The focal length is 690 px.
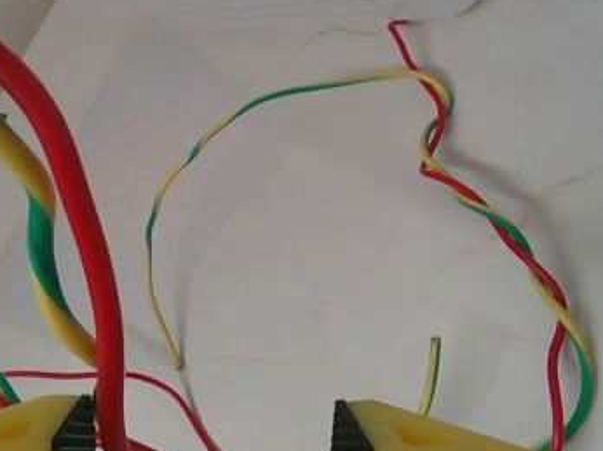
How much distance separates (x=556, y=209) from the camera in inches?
9.08

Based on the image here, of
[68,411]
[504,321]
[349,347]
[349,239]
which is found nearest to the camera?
[68,411]

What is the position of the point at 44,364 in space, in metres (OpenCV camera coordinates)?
(-0.150, 0.082, 0.388)

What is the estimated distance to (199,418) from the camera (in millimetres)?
293

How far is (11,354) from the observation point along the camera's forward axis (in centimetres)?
41.7

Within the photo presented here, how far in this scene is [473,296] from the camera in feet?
0.777

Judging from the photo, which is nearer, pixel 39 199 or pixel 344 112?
pixel 39 199

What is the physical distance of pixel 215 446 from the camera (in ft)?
0.923

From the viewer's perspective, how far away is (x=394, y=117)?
29.0 cm

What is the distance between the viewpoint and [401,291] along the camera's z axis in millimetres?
255

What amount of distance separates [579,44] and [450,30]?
5.7 cm

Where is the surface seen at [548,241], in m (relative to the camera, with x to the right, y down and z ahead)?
(0.076, 0.004, 0.228)

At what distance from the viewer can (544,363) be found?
0.215m

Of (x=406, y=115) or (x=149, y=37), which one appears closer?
(x=406, y=115)

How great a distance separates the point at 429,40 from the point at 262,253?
116mm

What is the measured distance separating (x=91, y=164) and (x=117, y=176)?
0.137 feet

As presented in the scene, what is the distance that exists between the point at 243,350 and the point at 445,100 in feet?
0.430

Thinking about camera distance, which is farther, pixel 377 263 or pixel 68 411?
pixel 377 263

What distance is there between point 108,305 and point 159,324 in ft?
0.789

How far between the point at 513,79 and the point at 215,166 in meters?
0.158

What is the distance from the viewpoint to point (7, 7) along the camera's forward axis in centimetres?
68.2

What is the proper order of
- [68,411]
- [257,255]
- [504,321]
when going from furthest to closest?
[257,255]
[504,321]
[68,411]

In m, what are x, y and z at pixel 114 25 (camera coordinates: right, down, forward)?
(-0.147, -0.158, 0.518)
